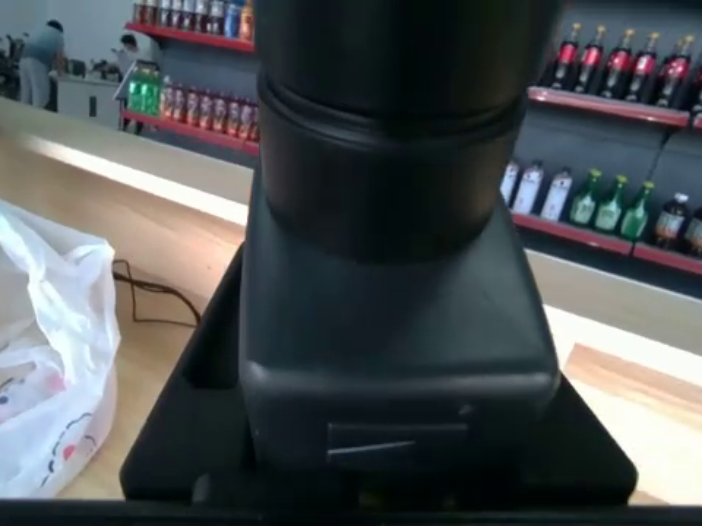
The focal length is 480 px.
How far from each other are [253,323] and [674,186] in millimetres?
1819

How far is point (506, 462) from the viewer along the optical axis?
70mm

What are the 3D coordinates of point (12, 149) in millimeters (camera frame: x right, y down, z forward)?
(-479, -161, 643)

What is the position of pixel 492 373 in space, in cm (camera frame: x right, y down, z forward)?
(1.7, 1.3, 6.0)

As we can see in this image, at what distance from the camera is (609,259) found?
1.617 metres

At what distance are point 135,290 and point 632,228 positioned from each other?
1.467 metres

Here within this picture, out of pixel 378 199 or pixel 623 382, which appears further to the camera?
pixel 623 382

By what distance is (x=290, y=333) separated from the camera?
2.39 inches

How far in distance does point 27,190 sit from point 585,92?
1499mm

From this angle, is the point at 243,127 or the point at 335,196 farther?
the point at 243,127

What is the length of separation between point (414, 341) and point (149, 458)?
1.66 inches

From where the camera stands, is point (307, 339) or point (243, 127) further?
point (243, 127)

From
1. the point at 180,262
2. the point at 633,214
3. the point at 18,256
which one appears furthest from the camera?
the point at 633,214

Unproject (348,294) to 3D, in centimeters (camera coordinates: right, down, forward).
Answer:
(0.0, 0.4, 6.5)

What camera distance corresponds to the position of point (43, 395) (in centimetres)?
36.7

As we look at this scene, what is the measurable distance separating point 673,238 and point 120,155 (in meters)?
1.537

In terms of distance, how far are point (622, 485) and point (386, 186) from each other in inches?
2.09

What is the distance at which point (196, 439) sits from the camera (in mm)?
70

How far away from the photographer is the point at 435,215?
65 mm

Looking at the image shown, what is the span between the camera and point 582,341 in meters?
0.316

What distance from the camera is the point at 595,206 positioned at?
1.558 metres

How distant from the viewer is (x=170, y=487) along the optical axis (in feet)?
0.213

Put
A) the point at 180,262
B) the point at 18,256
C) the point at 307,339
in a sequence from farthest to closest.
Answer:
the point at 180,262
the point at 18,256
the point at 307,339
